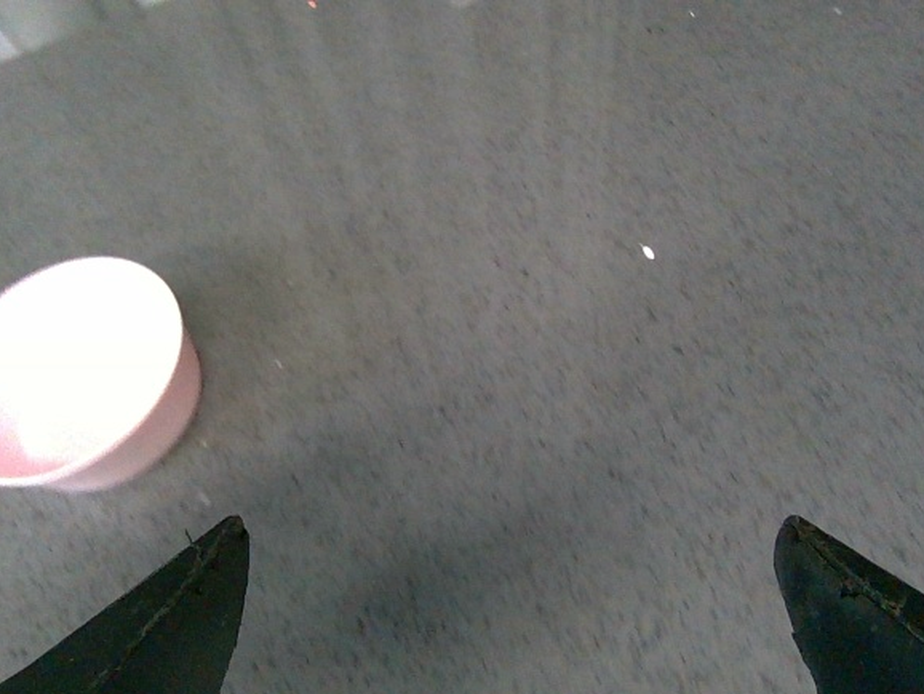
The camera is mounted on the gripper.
Input: How far is it from the fingertips to the bowl at pixel (x=72, y=374)?
[A] 201mm [B] 303mm
Output: B
